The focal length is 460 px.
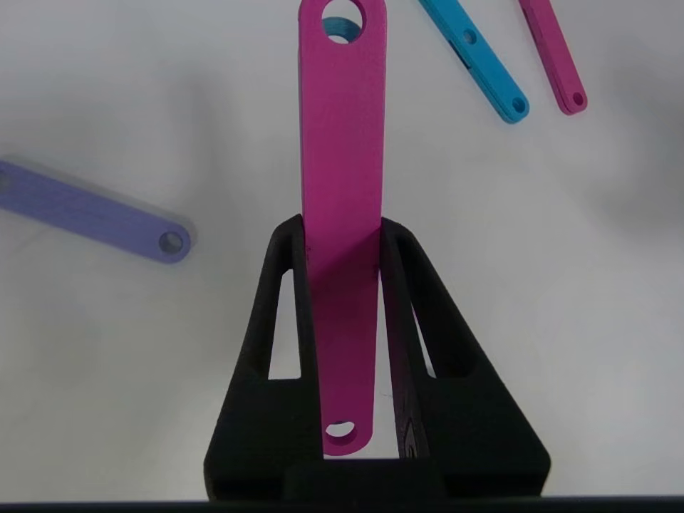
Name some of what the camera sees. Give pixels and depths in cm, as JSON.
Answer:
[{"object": "lilac strip", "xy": [79, 212], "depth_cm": 17.9}, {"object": "pink strip", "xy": [343, 142], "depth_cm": 11.3}]

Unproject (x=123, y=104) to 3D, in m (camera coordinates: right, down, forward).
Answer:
(-0.100, -0.070, 0.202)

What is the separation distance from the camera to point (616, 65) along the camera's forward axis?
340 millimetres

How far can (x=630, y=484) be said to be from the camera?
0.966 ft

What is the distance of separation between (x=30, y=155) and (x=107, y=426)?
11.8 centimetres

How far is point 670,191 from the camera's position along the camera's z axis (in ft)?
1.131

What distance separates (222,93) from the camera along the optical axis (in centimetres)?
22.1

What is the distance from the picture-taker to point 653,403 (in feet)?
1.021

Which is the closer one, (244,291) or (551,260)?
(244,291)

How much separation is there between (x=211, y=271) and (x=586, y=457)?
0.805 feet

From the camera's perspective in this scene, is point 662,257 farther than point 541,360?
Yes

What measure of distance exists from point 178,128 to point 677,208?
0.345m

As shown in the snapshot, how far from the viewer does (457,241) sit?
265 mm

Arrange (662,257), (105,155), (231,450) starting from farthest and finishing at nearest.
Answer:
(662,257), (105,155), (231,450)

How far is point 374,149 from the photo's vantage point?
114mm

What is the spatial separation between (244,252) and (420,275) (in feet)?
0.407

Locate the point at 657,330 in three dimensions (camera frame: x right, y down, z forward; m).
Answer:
(0.210, 0.050, 0.321)

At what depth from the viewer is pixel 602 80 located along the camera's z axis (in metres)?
0.331
